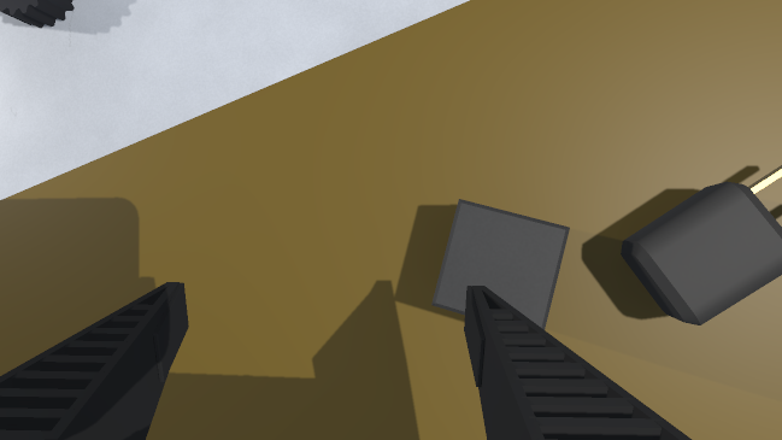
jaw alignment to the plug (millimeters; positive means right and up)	92, 5
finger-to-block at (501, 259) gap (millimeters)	50
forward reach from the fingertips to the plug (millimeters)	19
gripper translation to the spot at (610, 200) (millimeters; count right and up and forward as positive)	79, 2, 52
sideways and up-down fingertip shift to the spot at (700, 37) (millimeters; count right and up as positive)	104, 46
